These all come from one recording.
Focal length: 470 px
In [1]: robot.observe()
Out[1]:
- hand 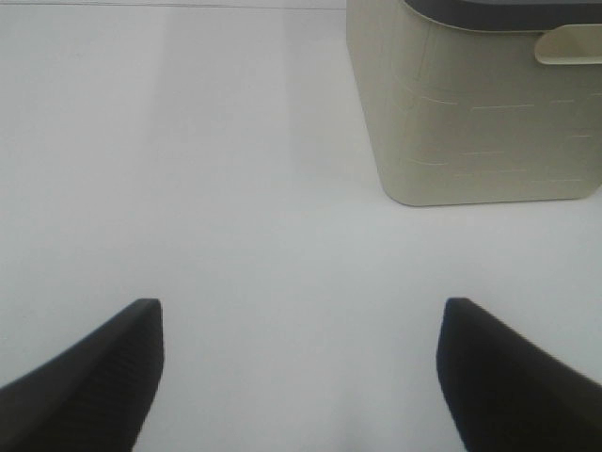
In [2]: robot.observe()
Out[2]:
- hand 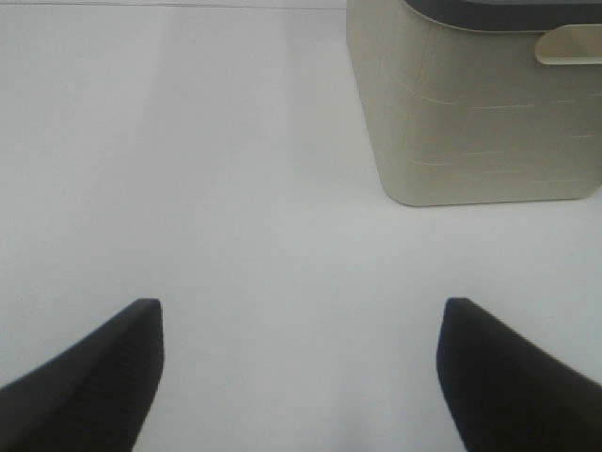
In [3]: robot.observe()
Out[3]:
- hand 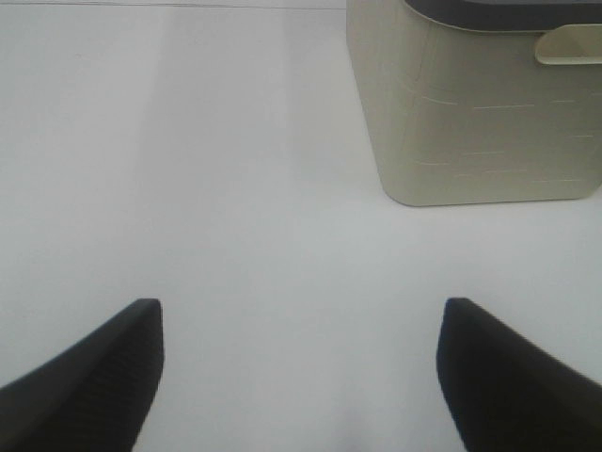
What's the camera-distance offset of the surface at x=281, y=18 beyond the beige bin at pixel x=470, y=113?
0.291 m

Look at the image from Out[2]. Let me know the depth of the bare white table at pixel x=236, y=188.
0.455 m

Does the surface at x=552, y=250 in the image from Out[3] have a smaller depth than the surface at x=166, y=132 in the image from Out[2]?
yes

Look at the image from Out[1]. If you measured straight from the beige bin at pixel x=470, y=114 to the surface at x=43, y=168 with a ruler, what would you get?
0.394 m

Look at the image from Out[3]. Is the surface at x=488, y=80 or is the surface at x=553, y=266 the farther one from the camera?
the surface at x=553, y=266

